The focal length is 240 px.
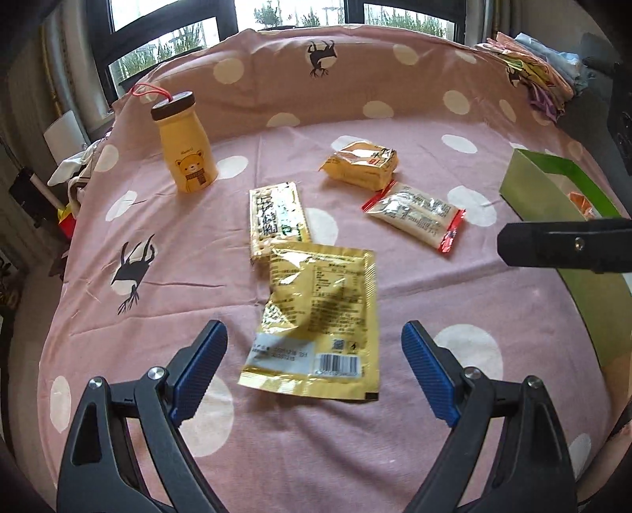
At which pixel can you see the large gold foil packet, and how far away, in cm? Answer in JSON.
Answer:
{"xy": [316, 320], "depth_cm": 16.6}

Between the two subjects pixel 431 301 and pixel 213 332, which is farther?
pixel 431 301

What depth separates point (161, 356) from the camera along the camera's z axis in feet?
0.514

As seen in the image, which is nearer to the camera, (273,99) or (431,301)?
(431,301)

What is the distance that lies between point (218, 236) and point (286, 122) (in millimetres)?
321

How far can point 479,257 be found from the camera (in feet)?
0.640

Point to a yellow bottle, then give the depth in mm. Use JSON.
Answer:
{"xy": [188, 152], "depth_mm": 262}

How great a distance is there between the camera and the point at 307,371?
0.148 metres

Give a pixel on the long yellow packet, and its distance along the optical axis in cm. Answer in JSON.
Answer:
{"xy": [279, 221], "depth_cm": 22.4}

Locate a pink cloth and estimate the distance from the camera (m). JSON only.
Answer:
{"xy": [395, 276], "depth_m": 0.194}

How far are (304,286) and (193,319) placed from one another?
99 millimetres

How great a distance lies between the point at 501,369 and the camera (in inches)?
5.06

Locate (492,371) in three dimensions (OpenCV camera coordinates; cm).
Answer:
(13.0, 8.4, 12.9)

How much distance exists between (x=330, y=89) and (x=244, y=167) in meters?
0.271

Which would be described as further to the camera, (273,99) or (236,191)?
(273,99)

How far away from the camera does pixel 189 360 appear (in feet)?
0.251

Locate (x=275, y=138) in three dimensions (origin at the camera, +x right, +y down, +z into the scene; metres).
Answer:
(-0.070, -0.201, 0.370)

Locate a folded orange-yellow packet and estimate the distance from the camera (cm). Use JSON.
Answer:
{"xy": [362, 164], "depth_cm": 25.4}

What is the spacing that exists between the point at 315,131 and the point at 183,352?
398 mm

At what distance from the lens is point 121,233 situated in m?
0.252

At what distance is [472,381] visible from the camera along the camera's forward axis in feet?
0.206

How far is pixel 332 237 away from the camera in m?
0.228
